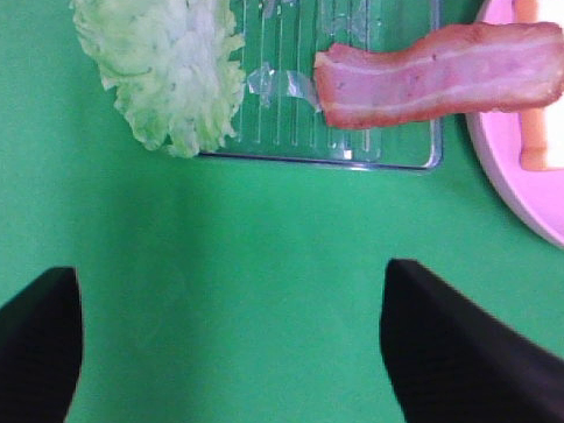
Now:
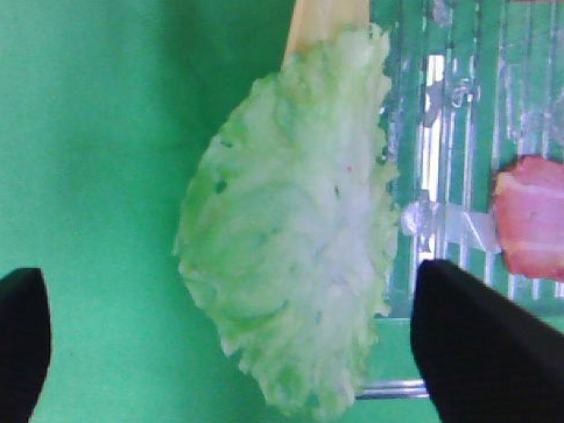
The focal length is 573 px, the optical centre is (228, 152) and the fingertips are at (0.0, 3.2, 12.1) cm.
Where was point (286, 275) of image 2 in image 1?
[149, 49]
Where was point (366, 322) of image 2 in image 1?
[211, 113]
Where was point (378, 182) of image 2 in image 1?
[223, 26]
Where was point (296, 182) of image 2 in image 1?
out of view
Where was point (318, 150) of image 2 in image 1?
out of view
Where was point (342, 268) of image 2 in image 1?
[190, 59]
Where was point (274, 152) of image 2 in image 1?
out of view
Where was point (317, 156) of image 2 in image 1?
out of view
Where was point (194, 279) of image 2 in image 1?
[83, 31]
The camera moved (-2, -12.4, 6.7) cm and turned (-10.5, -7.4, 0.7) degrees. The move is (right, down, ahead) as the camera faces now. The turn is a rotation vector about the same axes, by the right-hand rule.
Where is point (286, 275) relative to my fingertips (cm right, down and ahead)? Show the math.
In image 1: (149, 49)
Lens distortion: small
Without the rotation = (149, 49) rotated by (10.5, 7.4, -0.7) degrees = (220, -62)
Shift in y = -62 - 275 = -337 px
Pixels from centre = -62 - 152 = -214 px
Depth = (focal length · move down - pixels from centre · move ahead) / shift = (573 · (-12.4) - (-214) · 6.7) / (-337) = (-7105.2 - (-1433.8)) / (-337) = -5671.4 / (-337) = 16.8 cm
Right of the camera = (x - centre x) · depth / focal length = (286 - 228) · 16.8 / 573 = 1.7 cm
Down from the camera = (y - centre y) · depth / focal length = (275 - 152) · 16.8 / 573 = 3.6 cm
Offset = (right, down, depth) - fingertips = (1.7, 3.6, 16.8) - (0.0, 3.2, 12.1) = (1.7, 0.4, 4.7) cm
Is that point where the fingertips would close? no
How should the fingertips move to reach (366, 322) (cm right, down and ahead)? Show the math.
In image 1: (211, 113)
Lens distortion: small
Without the rotation = (211, 113) rotated by (10.5, 7.4, -0.7) degrees = (285, 4)
Shift in y = 4 - 322 = -318 px
Pixels from centre = 4 - 152 = -148 px
Depth = (focal length · move down - pixels from centre · move ahead) / shift = (573 · (-12.4) - (-148) · 6.7) / (-318) = (-7105.2 - (-991.6)) / (-318) = -6113.6 / (-318) = 19.2 cm
Right of the camera = (x - centre x) · depth / focal length = (366 - 228) · 19.2 / 573 = 4.6 cm
Down from the camera = (y - centre y) · depth / focal length = (322 - 152) · 19.2 / 573 = 5.7 cm
Offset = (right, down, depth) - fingertips = (4.6, 5.7, 19.2) - (0.0, 3.2, 12.1) = (4.6, 2.5, 7.1) cm
Is that point where the fingertips would close? no
